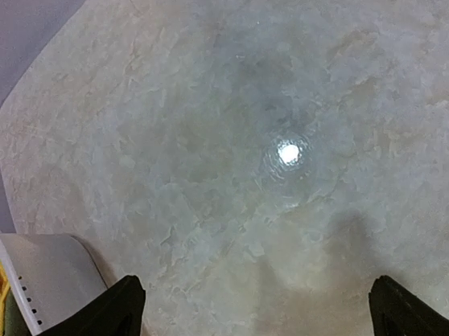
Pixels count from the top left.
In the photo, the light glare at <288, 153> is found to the right of the gripper.
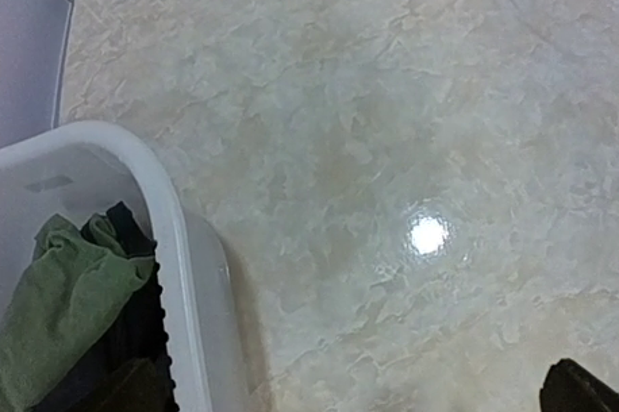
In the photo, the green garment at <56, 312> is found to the left of the gripper.
